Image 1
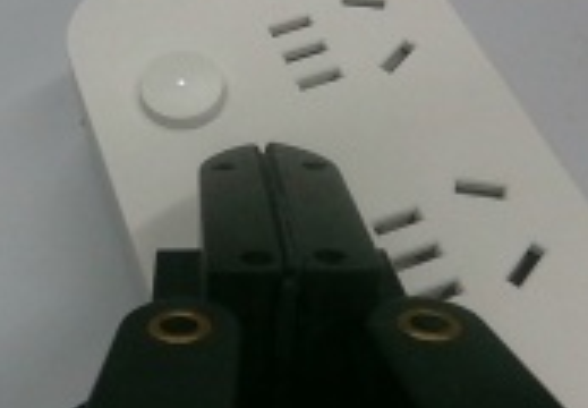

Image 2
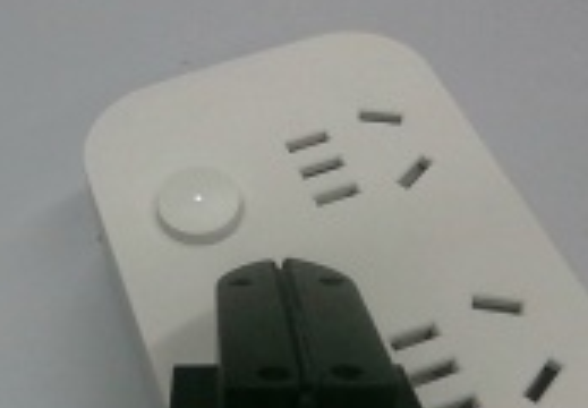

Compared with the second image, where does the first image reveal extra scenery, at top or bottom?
bottom
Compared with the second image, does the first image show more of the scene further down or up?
down
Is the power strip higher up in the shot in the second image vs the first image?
no
